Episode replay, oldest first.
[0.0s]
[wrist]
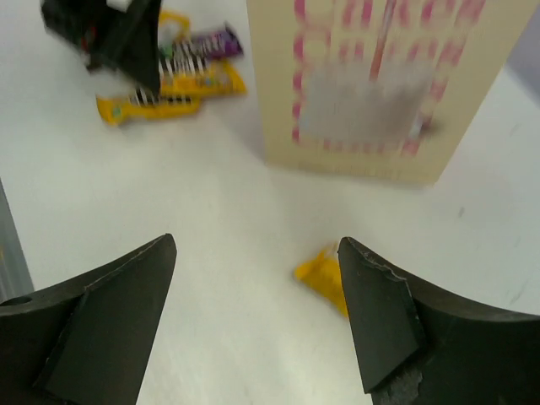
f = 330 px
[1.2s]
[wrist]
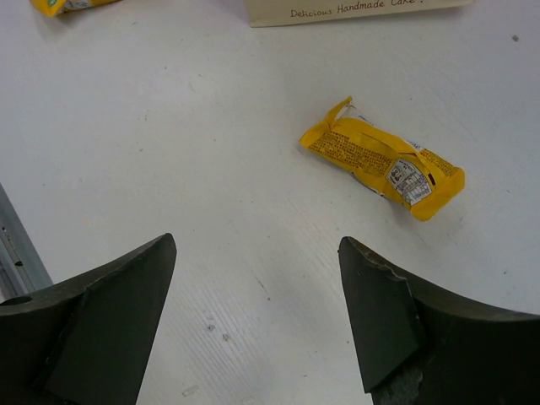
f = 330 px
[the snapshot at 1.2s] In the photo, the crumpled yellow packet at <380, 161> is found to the right of the gripper.
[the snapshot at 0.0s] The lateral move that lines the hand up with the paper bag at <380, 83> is 102 mm right.
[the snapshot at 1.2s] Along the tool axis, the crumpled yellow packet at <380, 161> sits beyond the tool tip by 122 mm.
